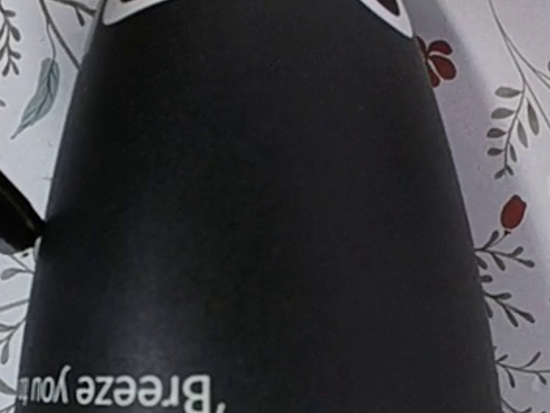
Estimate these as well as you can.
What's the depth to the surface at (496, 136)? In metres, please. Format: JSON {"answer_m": 0.136}
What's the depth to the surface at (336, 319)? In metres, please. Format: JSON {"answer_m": 0.056}
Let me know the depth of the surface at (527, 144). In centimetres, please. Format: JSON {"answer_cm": 13.5}
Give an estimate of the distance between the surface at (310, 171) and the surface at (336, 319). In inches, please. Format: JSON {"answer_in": 0.7}
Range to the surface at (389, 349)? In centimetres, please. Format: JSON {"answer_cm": 5.6}
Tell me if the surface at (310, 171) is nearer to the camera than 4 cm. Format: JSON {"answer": false}
